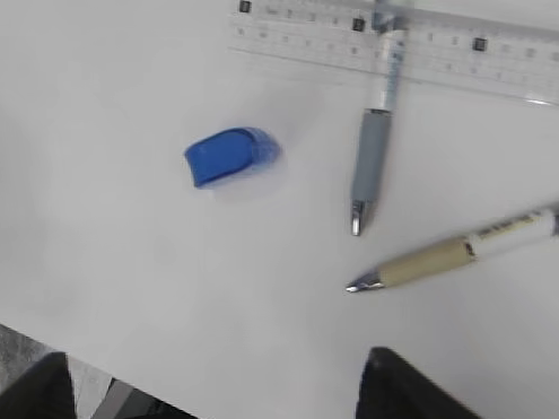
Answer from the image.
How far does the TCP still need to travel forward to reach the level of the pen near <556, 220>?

10.8 centimeters

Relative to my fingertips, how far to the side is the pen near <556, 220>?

14.1 centimeters to the right

